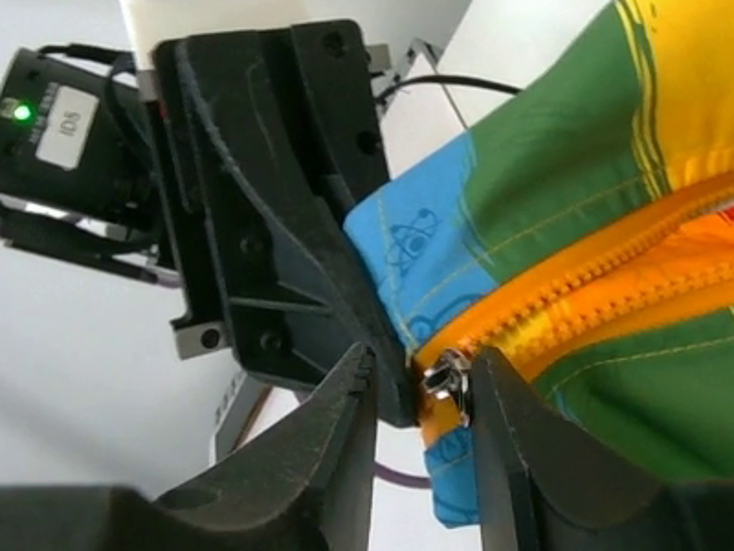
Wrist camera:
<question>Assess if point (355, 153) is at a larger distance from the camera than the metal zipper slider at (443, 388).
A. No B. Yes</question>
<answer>B</answer>
